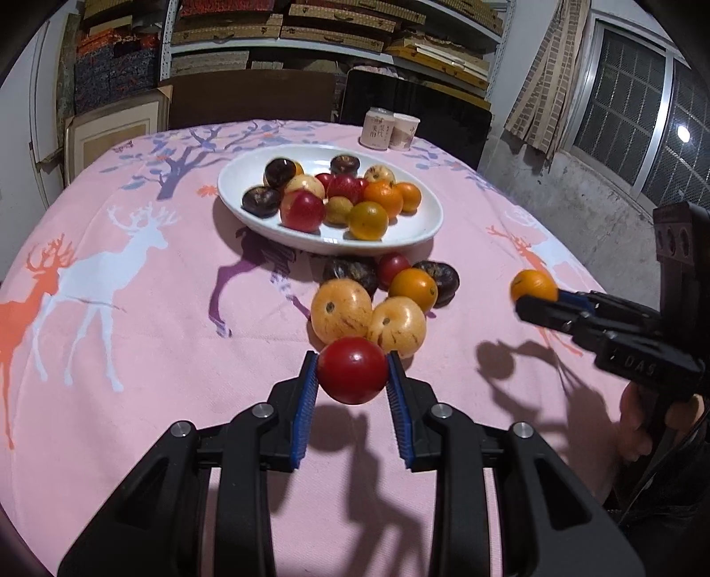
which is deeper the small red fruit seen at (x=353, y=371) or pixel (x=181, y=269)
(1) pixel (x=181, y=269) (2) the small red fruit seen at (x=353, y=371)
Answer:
(1) pixel (x=181, y=269)
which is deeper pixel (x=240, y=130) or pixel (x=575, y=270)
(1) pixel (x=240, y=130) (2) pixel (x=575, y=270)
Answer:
(1) pixel (x=240, y=130)
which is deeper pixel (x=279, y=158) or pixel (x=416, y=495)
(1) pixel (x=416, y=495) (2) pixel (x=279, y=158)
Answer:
(2) pixel (x=279, y=158)
